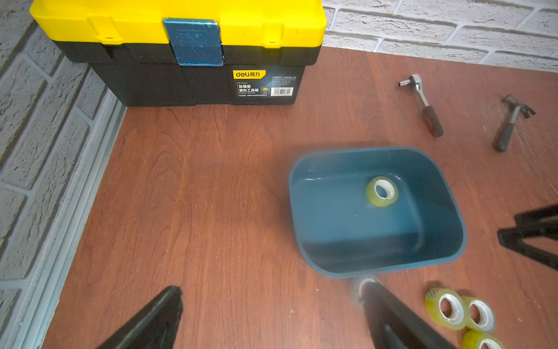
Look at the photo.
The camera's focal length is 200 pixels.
Q: In this image, how far are the gripper's fingertips from the toolbox at 169,52? Measure in cm. Round it. Return JSON.
A: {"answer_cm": 32}
